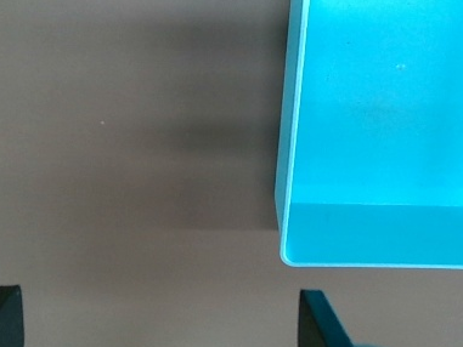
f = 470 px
Question: Is the blue box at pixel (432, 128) within a radius of 7 inches around the gripper fingertips?
A: Yes
B: No
Answer: B

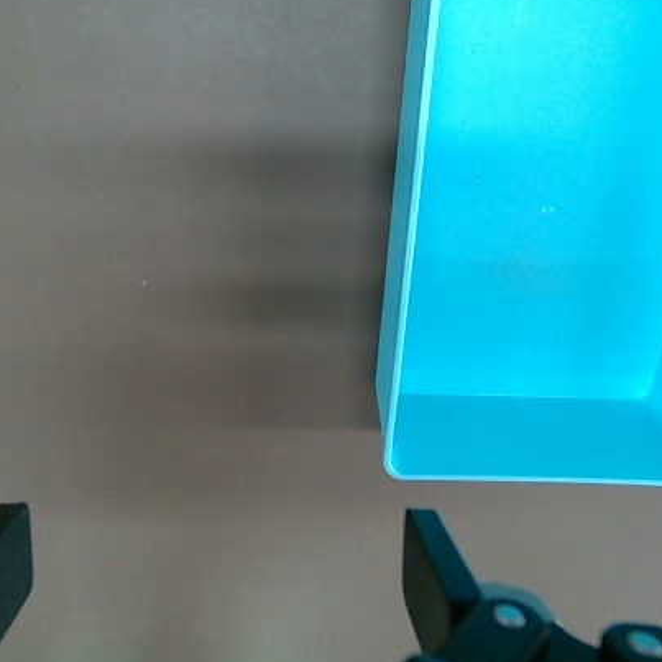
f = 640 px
Question: Is the blue box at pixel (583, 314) within a radius of 30 inches around the gripper fingertips?
A: No
B: Yes
Answer: B

